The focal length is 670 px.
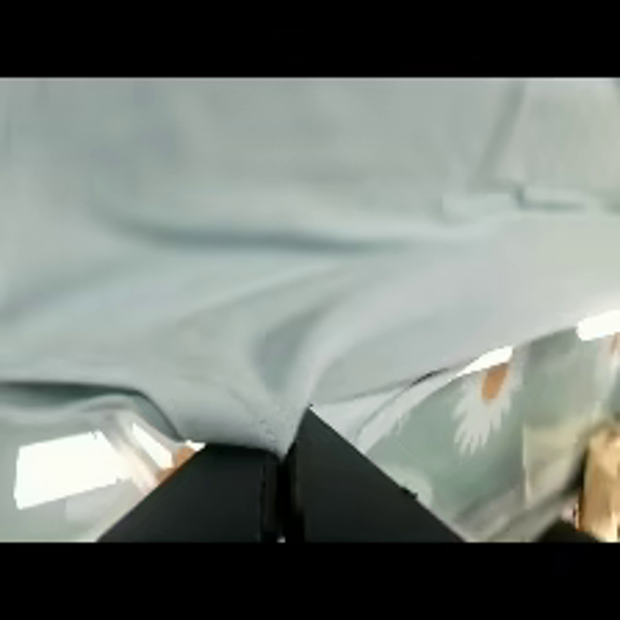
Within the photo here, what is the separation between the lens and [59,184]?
21.0 cm

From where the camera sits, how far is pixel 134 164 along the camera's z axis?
226 millimetres

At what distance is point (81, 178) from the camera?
21.4 cm

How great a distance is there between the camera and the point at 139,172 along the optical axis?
229 millimetres

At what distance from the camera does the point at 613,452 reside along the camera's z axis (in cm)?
76.9
